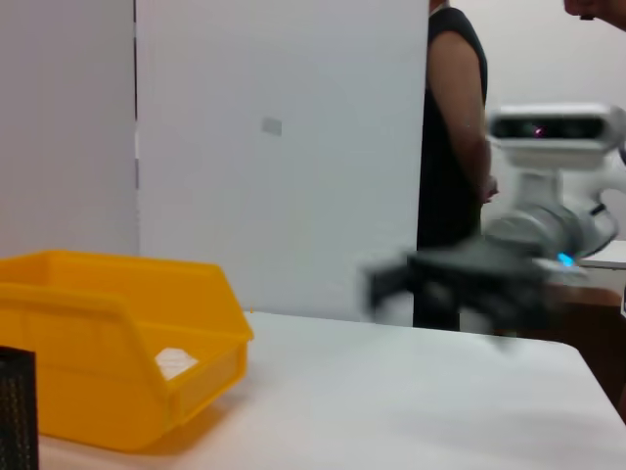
- Quick one: depth of the yellow bin at 108,344? Give it in inches. No need to be exact.
= 16
- Estimate the camera's range to the spot at 619,82. Give it in inches. No need to be exact.
= 94
- please estimate depth for the spot at 122,277
Give it in inches. No need to be exact.
= 22
- how about the spot at 76,138, is it farther than 70 inches from the camera
Reply YES or NO.
= NO
- How far does the spot at 76,138 sit from the yellow bin at 108,344? Give it in inches. No need to be exact.
= 15
- Check whether the distance from the camera to the spot at 176,363 is below 30 inches. Reply YES or NO.
= YES
- For this image, determine the depth of the spot at 174,52. Give it in inches. No need to be exact.
= 33
